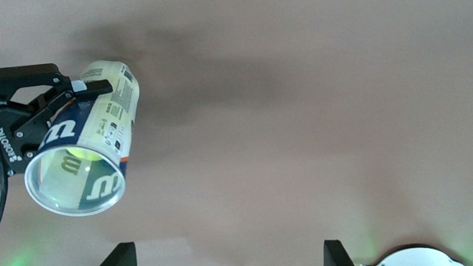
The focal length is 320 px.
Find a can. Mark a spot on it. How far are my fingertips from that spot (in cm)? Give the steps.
Where the fingertips would meet: at (230, 246), depth: about 16.4 cm
Can: at (75, 174), depth: about 33.4 cm
Forward = object depth - fingertip depth = 33.4 - 16.4 = 17.0 cm
Right of the fingertips: about -17.6 cm
Down from the fingertips: about -1.4 cm
Straight-line distance = sqrt(forward^2 + right^2 + down^2) = sqrt(17.0^2 + (-17.6)^2 + (-1.4)^2) = 24.5 cm
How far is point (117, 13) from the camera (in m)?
0.425
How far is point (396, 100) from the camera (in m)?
0.462
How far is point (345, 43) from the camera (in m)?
0.425
